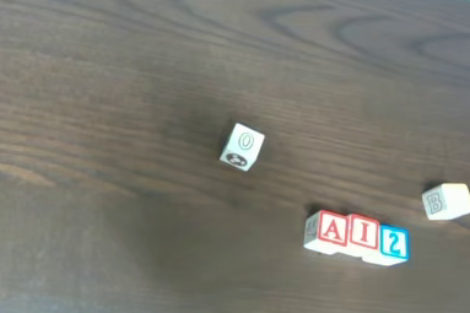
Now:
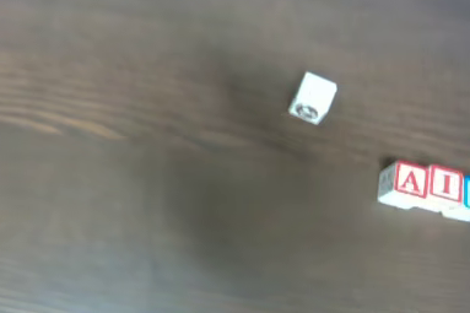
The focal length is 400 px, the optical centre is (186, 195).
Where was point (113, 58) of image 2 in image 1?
[43, 100]
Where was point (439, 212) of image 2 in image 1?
[359, 257]
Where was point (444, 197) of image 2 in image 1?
[363, 244]
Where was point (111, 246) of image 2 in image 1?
[34, 299]
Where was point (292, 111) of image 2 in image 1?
[222, 158]
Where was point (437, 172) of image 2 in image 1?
[356, 221]
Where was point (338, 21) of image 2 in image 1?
[266, 71]
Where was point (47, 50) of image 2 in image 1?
out of view
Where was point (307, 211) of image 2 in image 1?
[236, 258]
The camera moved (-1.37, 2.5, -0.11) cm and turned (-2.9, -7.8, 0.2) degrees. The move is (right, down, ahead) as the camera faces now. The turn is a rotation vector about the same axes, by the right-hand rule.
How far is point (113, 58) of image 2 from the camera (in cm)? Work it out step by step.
Match in image 1: (43, 100)
Lens distortion: small
Without the rotation = (43, 100) rotated by (2.9, 7.8, -0.2) degrees = (100, 83)
Disparity in y = 83 - 58 = 25 px
Pixels from centre = 83 - 195 = -112 px
Depth = (focal length * move down - pixels from centre * move ahead) / disparity = (400 * 2.5 - (-112) * (-0.11)) / 25 = (1000 - 12.32) / 25 = 987.68 / 25 = 39.5 cm
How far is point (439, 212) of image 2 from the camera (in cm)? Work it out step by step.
Match in image 1: (359, 257)
Lens distortion: small
Without the rotation = (359, 257) rotated by (2.9, 7.8, -0.2) degrees = (427, 239)
Disparity in y = 239 - 212 = 27 px
Pixels from centre = 239 - 195 = 44 px
Depth = (focal length * move down - pixels from centre * move ahead) / disparity = (400 * 2.5 - 44 * (-0.11)) / 27 = (1000 - (-4.84)) / 27 = 1004.84 / 27 = 37.2 cm
